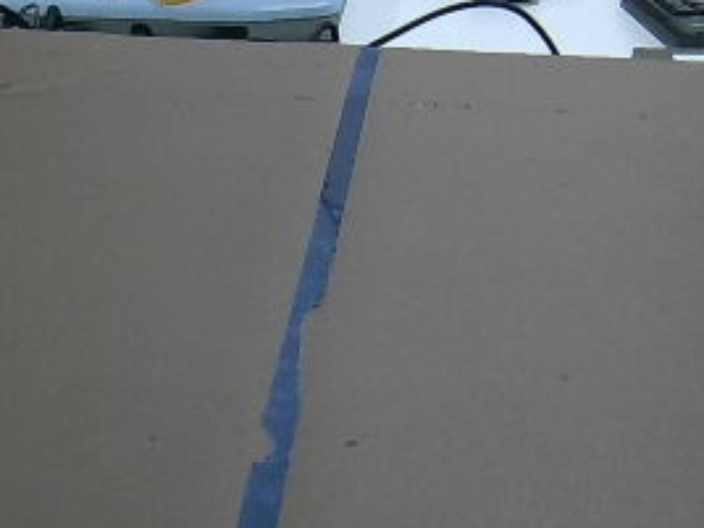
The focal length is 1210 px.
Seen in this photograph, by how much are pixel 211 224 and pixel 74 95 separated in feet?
0.484

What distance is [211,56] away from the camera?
617mm

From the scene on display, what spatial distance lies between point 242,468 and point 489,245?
0.159 m

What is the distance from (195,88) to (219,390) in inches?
10.05

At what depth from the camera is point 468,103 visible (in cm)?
57.2

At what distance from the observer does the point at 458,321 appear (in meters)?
0.396

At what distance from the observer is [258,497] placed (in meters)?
0.311

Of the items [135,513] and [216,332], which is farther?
[216,332]

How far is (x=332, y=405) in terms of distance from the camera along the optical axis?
35.0cm

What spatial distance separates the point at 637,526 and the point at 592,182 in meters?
0.213

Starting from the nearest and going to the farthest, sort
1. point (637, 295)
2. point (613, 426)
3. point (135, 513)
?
point (135, 513)
point (613, 426)
point (637, 295)

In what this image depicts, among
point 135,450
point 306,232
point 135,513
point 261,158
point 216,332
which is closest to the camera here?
point 135,513

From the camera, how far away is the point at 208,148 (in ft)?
1.692

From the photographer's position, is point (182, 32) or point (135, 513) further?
point (182, 32)

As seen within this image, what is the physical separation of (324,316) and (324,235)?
59 millimetres

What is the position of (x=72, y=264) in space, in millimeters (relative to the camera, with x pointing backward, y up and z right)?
(-419, 0, -97)

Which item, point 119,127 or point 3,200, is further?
point 119,127

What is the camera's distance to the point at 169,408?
345 mm

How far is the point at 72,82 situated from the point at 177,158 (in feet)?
0.350

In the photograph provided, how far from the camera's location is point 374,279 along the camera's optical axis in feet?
1.375

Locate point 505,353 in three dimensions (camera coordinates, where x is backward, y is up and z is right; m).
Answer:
(-0.381, -0.028, 0.047)

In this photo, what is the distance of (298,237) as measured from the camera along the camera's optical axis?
1.460 feet

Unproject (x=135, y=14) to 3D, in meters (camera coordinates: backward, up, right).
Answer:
(-0.934, 0.188, -0.164)
